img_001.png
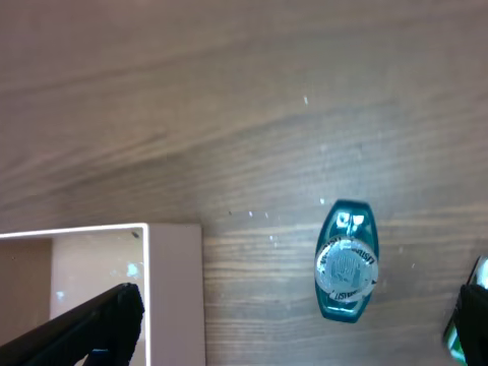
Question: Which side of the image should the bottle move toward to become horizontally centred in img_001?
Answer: left

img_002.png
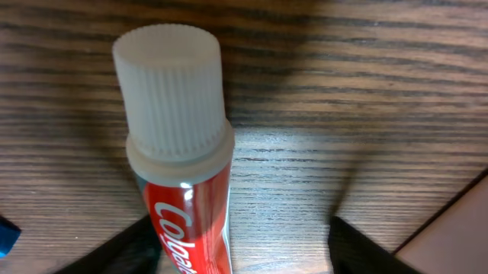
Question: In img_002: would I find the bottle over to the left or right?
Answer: left

